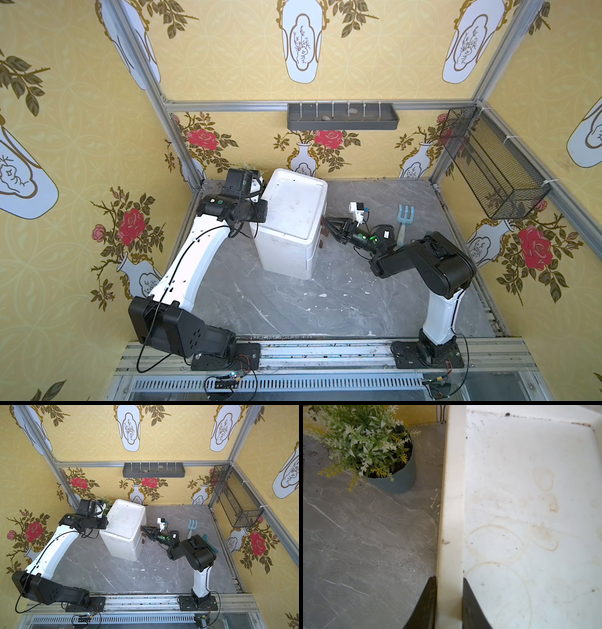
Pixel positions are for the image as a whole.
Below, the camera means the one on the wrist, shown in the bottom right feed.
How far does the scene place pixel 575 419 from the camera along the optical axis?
0.515 feet

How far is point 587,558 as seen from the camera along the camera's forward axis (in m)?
0.129

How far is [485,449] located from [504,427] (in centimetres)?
3.9

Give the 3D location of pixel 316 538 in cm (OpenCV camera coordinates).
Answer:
(-36.1, 5.3, 31.3)

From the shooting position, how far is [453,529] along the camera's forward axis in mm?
80

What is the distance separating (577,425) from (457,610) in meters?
0.233

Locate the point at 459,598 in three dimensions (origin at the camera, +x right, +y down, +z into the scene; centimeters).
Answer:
(0.4, 4.4, 7.3)

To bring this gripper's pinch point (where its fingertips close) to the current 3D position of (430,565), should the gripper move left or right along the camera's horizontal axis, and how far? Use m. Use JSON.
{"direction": "left", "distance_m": 0.053}

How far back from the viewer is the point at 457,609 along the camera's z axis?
0.072 meters

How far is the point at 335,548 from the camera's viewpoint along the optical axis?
0.315m

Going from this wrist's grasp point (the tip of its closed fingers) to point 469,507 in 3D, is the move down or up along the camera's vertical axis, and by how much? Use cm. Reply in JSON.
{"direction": "up", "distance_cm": 5.7}

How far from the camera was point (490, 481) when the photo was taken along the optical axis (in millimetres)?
130

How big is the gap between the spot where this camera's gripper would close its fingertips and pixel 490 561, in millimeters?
45

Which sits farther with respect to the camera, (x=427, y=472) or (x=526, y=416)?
(x=427, y=472)

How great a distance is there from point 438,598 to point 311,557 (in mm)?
427

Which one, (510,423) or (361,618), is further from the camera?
(361,618)

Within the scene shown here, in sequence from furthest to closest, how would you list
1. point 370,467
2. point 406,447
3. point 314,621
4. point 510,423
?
point 314,621
point 406,447
point 370,467
point 510,423

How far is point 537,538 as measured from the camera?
0.125 metres

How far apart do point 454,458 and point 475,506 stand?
0.048 meters

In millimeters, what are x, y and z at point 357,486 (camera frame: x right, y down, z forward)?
(-280, -84, 350)

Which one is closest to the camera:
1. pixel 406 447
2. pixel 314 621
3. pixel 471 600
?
pixel 471 600

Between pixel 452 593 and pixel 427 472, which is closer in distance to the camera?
pixel 452 593

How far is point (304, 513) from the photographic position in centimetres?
31.9

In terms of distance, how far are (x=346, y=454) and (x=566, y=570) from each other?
1.062ft

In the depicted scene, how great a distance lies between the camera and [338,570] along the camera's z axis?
0.308m

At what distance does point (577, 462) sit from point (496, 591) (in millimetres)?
162

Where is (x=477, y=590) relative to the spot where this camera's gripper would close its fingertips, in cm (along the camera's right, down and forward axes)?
(2.6, 1.1, 1.3)
